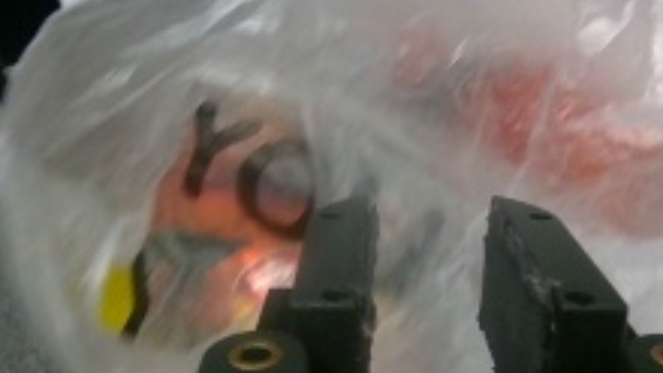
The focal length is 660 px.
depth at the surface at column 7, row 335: 110.6 cm
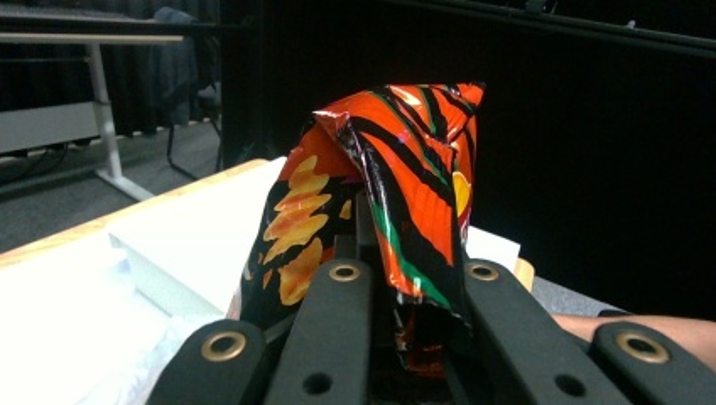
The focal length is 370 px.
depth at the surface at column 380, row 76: 139.5 cm
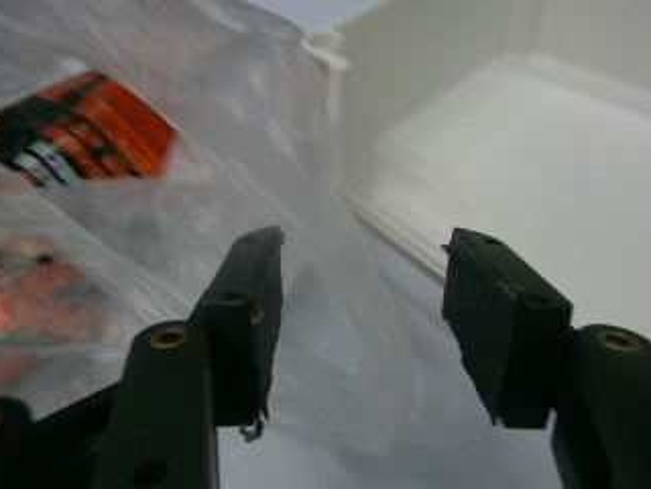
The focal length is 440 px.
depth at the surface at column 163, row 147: 22.4 cm
